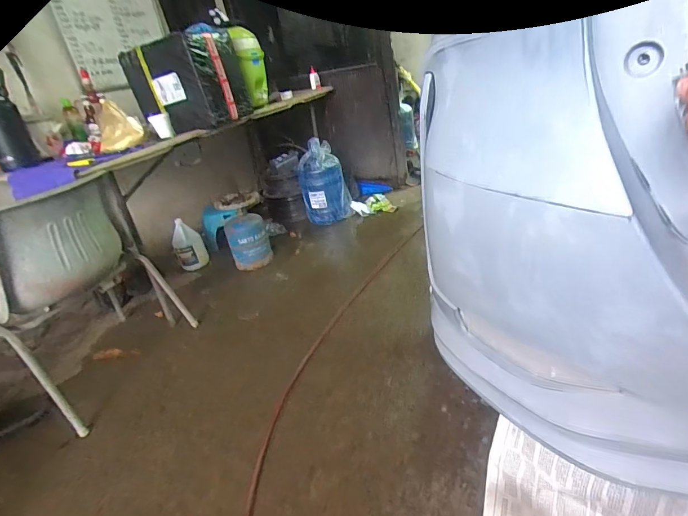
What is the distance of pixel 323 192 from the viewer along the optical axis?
236.6 centimetres

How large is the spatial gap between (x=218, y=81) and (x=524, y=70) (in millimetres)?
1486

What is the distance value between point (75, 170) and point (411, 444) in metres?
1.251

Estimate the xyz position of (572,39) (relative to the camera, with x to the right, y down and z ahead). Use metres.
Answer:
(0.200, -0.190, 0.337)

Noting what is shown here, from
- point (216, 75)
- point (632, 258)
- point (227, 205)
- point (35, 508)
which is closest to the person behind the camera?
point (632, 258)

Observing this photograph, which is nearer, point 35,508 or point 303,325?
point 35,508

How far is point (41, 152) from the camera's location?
1520 millimetres

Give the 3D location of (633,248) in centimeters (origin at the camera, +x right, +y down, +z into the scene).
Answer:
(23.5, -0.8, 31.2)

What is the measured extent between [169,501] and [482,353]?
0.932 metres

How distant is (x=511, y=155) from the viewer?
0.390 metres

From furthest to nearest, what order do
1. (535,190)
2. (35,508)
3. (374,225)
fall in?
(374,225) → (35,508) → (535,190)

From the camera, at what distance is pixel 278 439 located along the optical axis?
1138 mm

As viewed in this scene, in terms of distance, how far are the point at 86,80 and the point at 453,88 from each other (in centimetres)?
190.2

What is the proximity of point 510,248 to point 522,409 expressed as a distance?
21.5 centimetres

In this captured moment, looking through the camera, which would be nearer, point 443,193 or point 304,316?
point 443,193

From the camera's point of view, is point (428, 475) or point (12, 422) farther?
point (12, 422)

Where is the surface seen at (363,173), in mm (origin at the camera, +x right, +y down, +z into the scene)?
(143, -598, 2818)

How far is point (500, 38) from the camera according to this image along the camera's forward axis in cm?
39.2

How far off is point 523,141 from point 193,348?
1.479m

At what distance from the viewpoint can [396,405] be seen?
3.841 feet

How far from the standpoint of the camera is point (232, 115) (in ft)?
5.711

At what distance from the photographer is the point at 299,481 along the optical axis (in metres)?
1.017

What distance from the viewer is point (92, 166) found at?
1.291m
